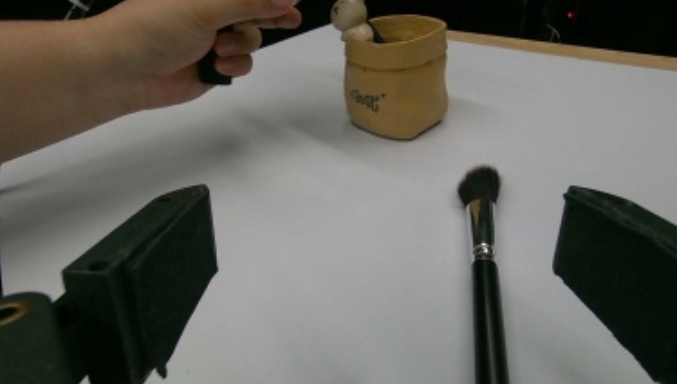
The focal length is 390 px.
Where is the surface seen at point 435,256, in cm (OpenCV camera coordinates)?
(5.1, 3.4, 20.4)

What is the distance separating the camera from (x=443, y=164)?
0.271 metres

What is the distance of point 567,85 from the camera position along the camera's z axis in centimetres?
34.1

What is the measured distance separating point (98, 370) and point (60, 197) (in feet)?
1.008

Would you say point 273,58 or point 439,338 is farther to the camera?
point 273,58

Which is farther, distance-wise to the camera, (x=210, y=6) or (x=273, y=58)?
(x=273, y=58)

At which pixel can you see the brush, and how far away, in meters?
[484,269], 0.176 meters

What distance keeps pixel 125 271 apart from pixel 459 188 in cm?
20.3

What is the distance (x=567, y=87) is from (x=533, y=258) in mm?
221

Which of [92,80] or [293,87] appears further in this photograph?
[293,87]

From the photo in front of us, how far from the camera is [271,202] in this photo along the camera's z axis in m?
0.265

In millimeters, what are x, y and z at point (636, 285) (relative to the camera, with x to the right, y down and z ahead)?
(57, 18, 74)

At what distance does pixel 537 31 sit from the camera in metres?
1.680

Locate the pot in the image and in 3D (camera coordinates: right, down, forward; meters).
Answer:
(398, 80), at (0.043, -0.079, 0.277)

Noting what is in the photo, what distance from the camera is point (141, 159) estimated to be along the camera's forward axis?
34.5 cm

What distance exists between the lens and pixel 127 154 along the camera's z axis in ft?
1.174

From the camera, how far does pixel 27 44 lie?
24.1 cm

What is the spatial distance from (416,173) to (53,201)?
27.8cm

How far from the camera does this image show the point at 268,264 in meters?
0.218
